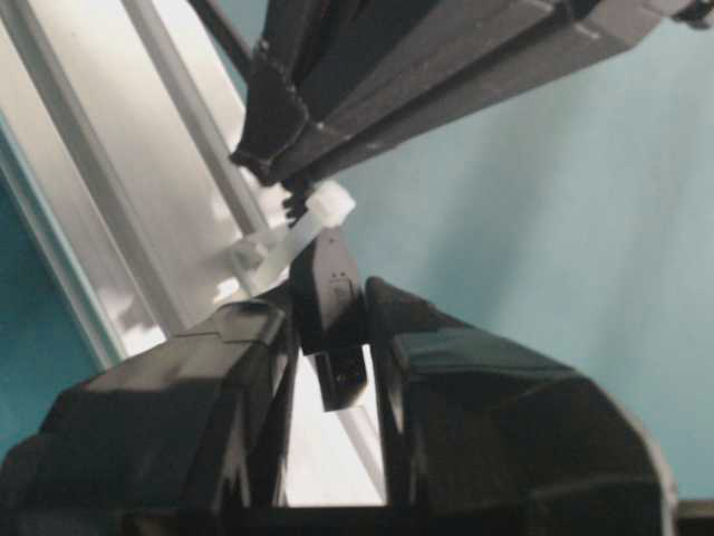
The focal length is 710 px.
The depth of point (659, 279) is 28.7 cm.
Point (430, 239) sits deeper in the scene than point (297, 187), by 8.7 cm.
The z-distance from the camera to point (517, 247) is 25.6 cm.
